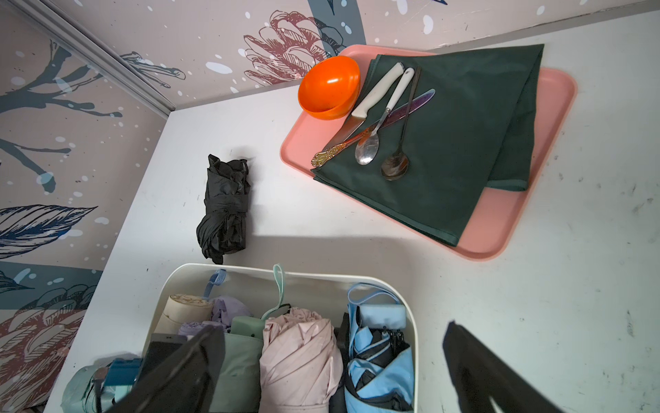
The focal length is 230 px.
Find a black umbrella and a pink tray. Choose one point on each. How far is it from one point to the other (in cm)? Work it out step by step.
Black umbrella: pixel (222, 207), depth ~ 40.1 cm
Pink tray: pixel (501, 233), depth ~ 27.7 cm
Difference across the image ~ 39.3 cm
Depth difference = 40.1 - 27.7 = 12.4 cm
Total distance = sqrt(difference across the image**2 + depth difference**2) = sqrt(39.3**2 + 12.4**2) = 41.2 cm
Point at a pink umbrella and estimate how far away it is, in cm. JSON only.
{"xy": [299, 353], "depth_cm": 21.8}
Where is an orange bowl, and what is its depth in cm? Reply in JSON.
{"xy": [330, 88], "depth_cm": 42.0}
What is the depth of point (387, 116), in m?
0.385
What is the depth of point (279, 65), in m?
0.538
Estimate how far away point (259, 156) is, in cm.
48.0
